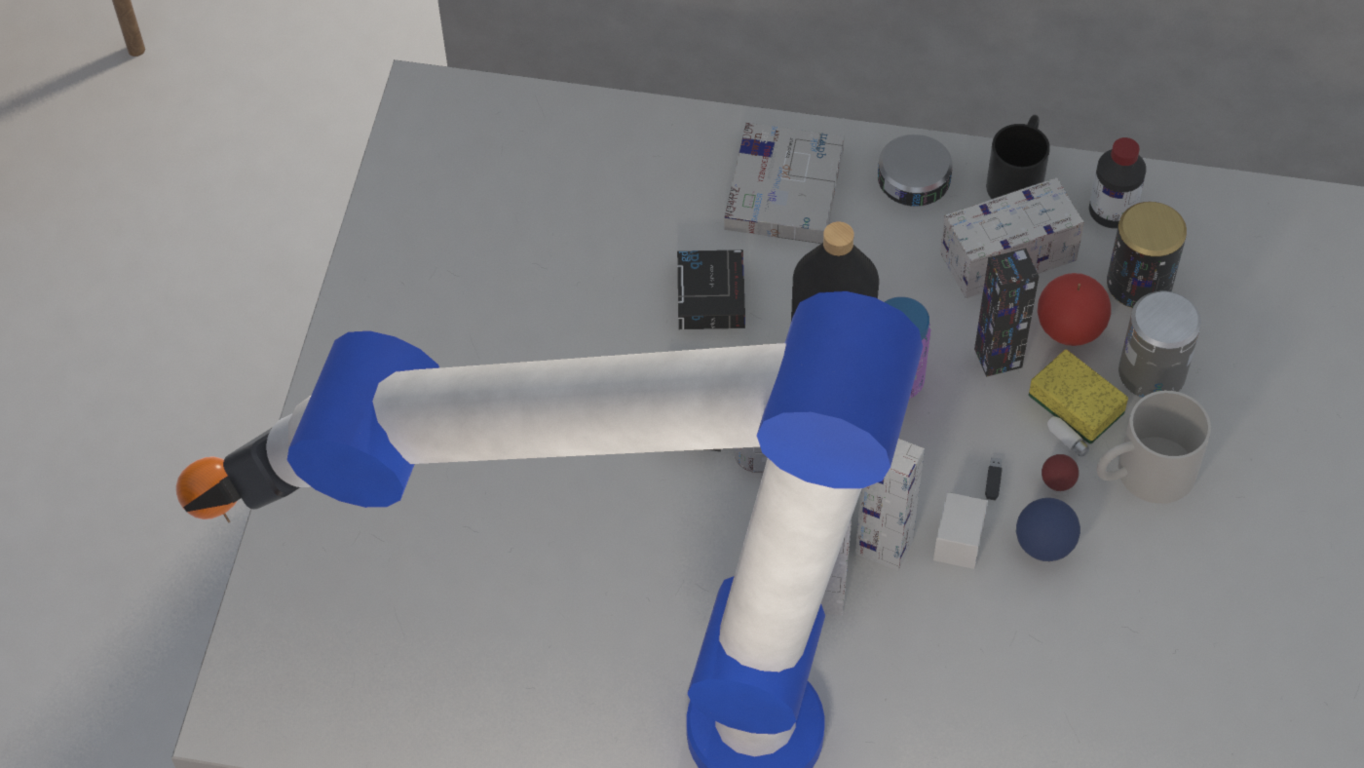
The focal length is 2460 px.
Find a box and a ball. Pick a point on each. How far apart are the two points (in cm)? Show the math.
Box: pixel (1005, 312), depth ~ 260.4 cm
Ball: pixel (1047, 529), depth ~ 252.8 cm
Difference across the image ~ 22.8 cm
Depth difference = 260.4 - 252.8 = 7.6 cm
Total distance = sqrt(difference across the image**2 + depth difference**2) = sqrt(22.8**2 + 7.6**2) = 24.0 cm
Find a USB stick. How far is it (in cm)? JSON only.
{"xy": [994, 479], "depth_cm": 262.3}
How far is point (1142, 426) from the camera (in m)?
2.629
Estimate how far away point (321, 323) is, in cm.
275.8
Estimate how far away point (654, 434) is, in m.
1.956
